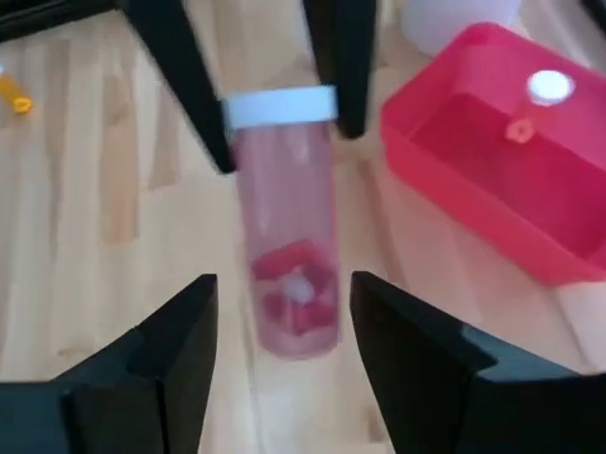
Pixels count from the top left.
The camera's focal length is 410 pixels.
Query: Relative to the photo, should the bottle be pushed down or up so it arrives at the red bin at (509,189)?
Result: Down.
Query: Which way, right or left, must a person slide the red bin at (509,189) in this image to put it in line with the gripper?
Result: Left.
Query: Image-frame direction for moving the bottle into line with the gripper: left or right?
Result: Left.
